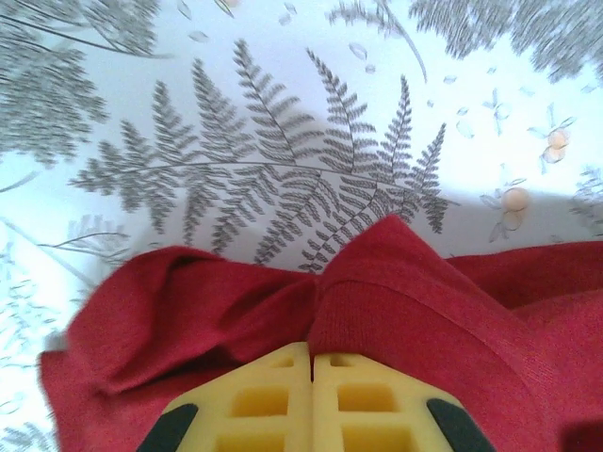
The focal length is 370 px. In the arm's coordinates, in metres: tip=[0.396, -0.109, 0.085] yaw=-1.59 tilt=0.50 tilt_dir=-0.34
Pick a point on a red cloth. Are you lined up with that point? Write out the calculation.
Red cloth: pixel (532, 395)
Spot straight below the gripper: (291, 320)
Error right in the image ≈ 0.066 m
Error up in the image ≈ -0.016 m
Image right, in the arm's axes = (cos(yaw), sin(yaw)) = (cos(-1.59), sin(-1.59)) = (-0.019, -1.000)
Image up, in the arm's axes = (-sin(yaw), cos(yaw)) = (1.000, -0.019)
Move = error right · image right + error up · image up = 0.066 · (-0.019, -1.000) + (-0.016) · (1.000, -0.019) = (-0.017, -0.066) m
Target = tip + move = (0.396, -0.109) + (-0.017, -0.066) = (0.379, -0.175) m
Length of the move = √((-0.017)² + (-0.066)²) = 0.068 m
Lined up (within 0.02 m)? 0.068 ≥ 0.02, so no
